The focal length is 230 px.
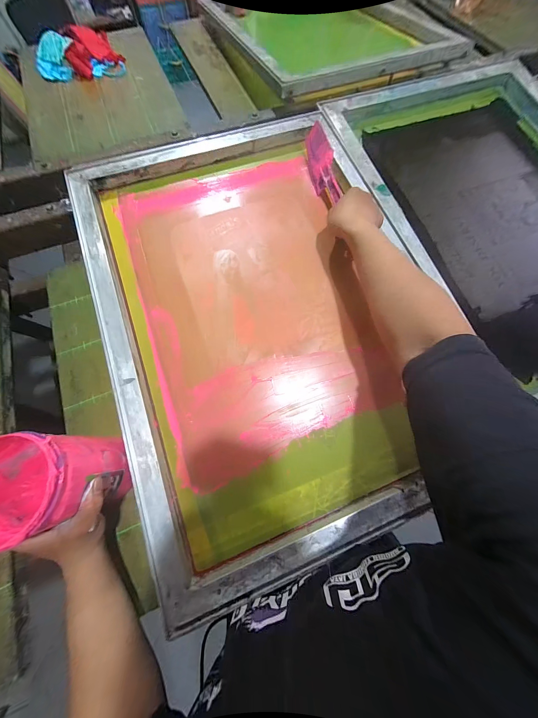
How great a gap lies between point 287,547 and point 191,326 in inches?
13.08

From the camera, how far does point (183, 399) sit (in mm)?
338

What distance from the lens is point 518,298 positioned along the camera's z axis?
42.1 cm

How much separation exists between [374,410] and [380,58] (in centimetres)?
82.7

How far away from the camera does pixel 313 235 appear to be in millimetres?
422

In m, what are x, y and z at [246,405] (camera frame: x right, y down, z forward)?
(-0.034, 0.071, 0.345)

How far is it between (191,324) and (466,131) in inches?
29.82

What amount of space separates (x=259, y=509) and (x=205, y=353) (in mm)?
234

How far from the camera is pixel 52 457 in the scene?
0.696 ft

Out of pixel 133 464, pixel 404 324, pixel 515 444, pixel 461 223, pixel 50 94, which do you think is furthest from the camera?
pixel 50 94

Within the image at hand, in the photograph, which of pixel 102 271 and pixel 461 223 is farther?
pixel 461 223

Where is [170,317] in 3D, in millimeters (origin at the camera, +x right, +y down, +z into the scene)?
(-163, -68, 379)

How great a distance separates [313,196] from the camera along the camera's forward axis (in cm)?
44.9

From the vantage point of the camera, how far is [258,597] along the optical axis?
0.26 meters

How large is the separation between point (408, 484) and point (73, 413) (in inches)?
20.18

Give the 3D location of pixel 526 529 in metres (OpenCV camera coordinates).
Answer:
(0.195, 0.129, 0.173)

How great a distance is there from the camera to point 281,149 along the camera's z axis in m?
0.47

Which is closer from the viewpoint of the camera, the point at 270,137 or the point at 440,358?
the point at 440,358

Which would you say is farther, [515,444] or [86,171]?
[86,171]

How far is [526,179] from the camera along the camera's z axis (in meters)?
0.49

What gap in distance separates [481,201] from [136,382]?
73.9cm

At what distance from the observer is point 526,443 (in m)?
0.17

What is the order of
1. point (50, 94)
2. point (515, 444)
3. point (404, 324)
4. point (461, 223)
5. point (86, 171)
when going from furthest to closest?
point (50, 94)
point (461, 223)
point (86, 171)
point (404, 324)
point (515, 444)
